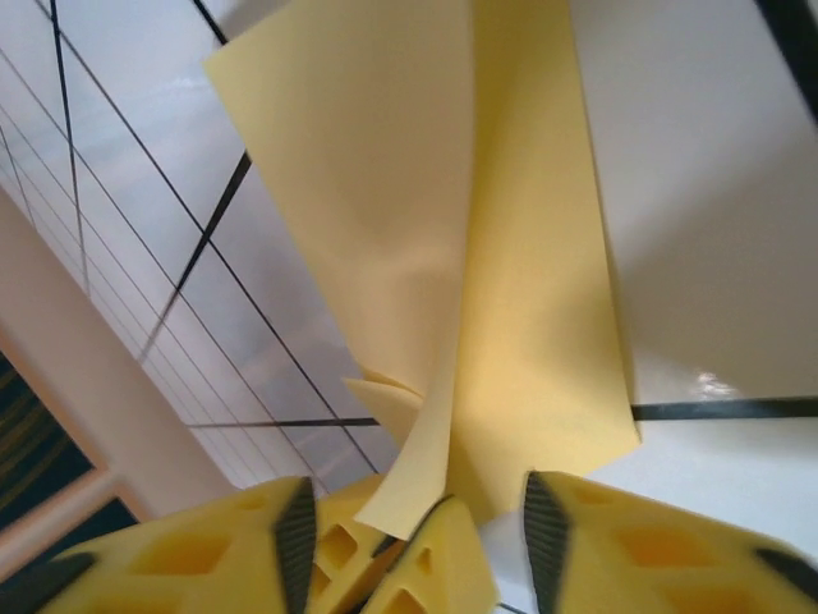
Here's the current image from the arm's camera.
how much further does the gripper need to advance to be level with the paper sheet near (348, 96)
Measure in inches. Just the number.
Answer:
1.9
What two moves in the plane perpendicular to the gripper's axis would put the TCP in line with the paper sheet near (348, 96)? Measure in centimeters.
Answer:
left: 1.5, up: 6.6
